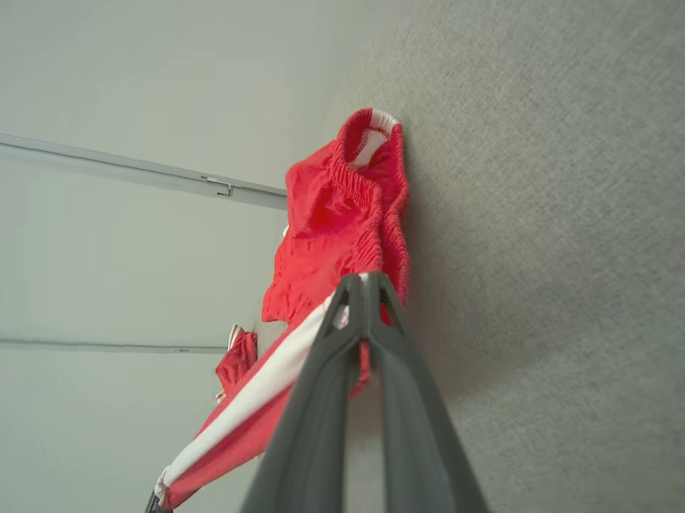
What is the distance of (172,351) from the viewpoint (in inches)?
49.07

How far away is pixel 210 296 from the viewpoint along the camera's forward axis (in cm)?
107.6

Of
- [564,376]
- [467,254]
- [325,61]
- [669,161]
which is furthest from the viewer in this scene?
[325,61]

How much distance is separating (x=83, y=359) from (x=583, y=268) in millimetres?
1321

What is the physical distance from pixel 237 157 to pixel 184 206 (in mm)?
175

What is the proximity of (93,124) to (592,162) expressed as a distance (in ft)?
2.60

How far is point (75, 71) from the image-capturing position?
57.5cm

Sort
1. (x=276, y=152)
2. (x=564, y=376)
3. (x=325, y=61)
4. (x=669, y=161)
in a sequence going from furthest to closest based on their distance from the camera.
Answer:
(x=276, y=152) → (x=325, y=61) → (x=564, y=376) → (x=669, y=161)

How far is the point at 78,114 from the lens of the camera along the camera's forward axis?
2.065 ft

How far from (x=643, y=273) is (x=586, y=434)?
0.06m

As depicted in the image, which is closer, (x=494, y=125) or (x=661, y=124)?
(x=661, y=124)

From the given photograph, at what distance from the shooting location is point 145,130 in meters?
0.68

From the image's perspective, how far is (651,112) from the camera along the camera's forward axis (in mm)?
91

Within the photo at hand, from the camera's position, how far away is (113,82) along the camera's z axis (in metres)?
0.60

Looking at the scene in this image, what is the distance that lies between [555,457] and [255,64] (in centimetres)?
69.7

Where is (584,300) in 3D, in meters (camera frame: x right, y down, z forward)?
(0.079, 0.014, 0.111)

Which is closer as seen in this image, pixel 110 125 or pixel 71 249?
pixel 110 125

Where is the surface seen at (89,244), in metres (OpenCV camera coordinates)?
(-0.588, -0.027, 0.833)

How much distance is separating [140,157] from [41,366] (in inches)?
28.96

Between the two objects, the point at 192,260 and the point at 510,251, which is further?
the point at 192,260

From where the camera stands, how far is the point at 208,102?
672 mm

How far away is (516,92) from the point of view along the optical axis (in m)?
0.13

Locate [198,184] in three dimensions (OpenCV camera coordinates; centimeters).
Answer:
(-31.7, -16.0, 79.0)
